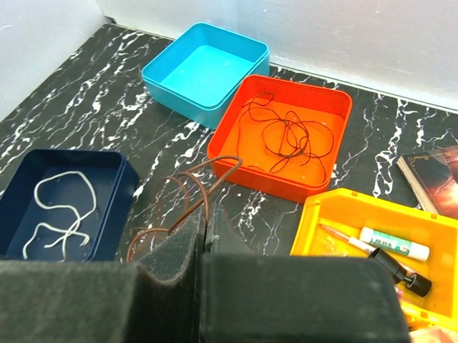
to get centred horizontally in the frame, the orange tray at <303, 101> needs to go left.
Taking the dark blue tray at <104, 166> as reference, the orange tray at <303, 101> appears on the right side in the photo.
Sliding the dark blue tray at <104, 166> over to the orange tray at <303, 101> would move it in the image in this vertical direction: up.
